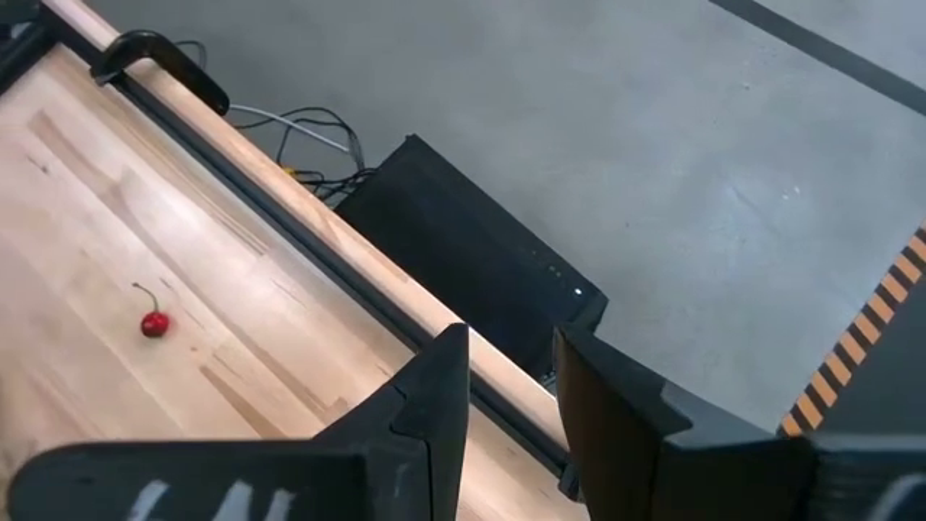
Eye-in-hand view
Still short of the small cherry at [154, 324] after the jaws advance 67 cm straight ahead? Answer yes or no. Answer: no
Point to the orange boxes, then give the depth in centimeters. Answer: I can't spot any orange boxes.
